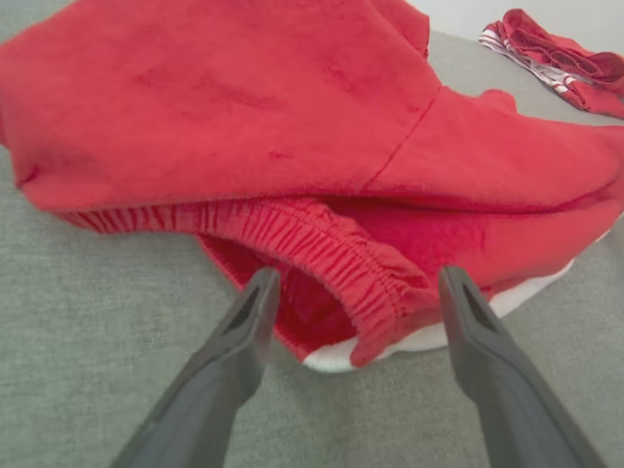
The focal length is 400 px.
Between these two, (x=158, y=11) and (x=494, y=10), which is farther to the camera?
(x=494, y=10)

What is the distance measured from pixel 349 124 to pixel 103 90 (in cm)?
8.6

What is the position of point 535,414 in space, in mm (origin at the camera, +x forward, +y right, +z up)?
(60, 38, -31)

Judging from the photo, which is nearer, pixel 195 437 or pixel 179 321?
pixel 195 437

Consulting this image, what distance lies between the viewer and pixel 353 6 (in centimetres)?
17.5

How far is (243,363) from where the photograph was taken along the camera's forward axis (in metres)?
0.082

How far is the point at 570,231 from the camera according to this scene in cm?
20.1

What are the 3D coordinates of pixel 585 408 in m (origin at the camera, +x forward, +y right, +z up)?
(0.159, 0.126, -0.080)

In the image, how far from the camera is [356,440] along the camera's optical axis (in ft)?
0.427

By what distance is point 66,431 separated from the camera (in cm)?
11.2

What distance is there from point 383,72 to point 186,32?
8.2 centimetres

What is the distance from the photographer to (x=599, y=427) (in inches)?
6.09

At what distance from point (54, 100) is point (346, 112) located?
0.331 feet

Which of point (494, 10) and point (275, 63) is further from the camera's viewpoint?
point (494, 10)

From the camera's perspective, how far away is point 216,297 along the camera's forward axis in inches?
5.76

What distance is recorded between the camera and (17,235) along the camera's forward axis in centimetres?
14.4

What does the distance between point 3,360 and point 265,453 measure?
8.3cm

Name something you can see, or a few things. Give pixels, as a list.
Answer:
- gathered elastic waistband (322, 243)
